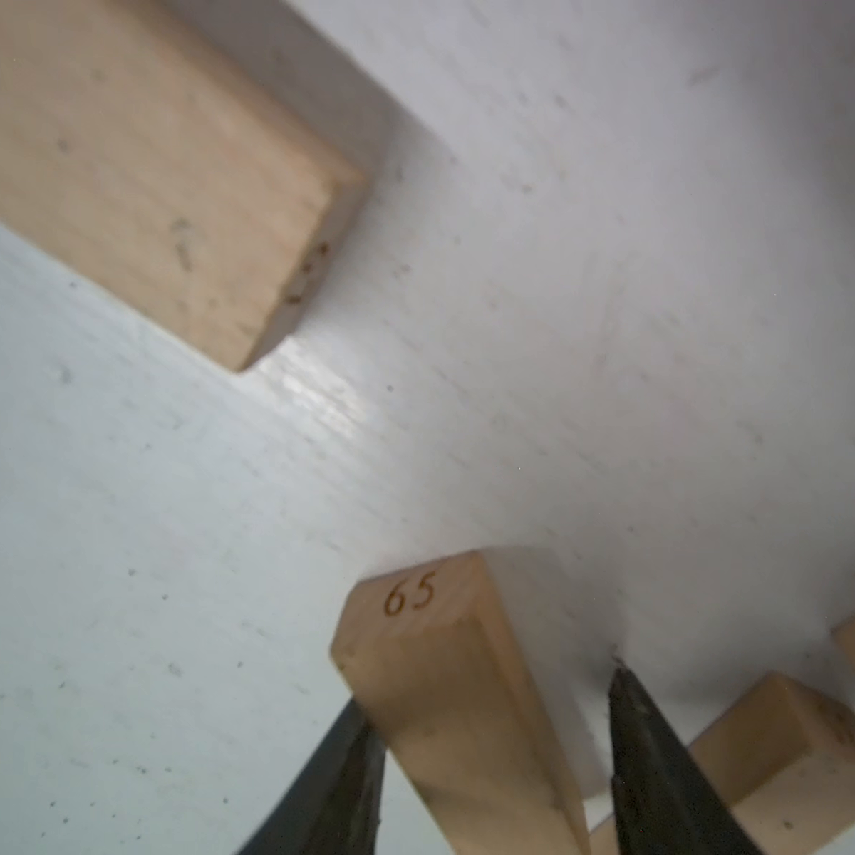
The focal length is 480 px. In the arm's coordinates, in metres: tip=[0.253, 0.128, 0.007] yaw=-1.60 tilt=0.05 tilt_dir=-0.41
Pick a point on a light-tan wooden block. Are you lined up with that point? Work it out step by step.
Light-tan wooden block: at (71, 111)
Spot straight below the gripper: (492, 700)
Error right in the picture ≈ -0.041 m
Error up in the picture ≈ 0.092 m
Picture right, in the arm's axes = (cos(yaw), sin(yaw)) = (cos(-1.60), sin(-1.60)) = (-0.029, -1.000)
Picture up, in the arm's axes = (-sin(yaw), cos(yaw)) = (1.000, -0.029)
Move = error right · picture right + error up · picture up = -0.041 · (-0.029, -1.000) + 0.092 · (1.000, -0.029) = (0.093, 0.038) m
New position = tip + move = (0.253, 0.128) + (0.093, 0.038) = (0.346, 0.166) m
Distance to move = √(0.093² + 0.038²) = 0.100 m
Lined up (within 0.02 m)? 0.100 ≥ 0.02, so no
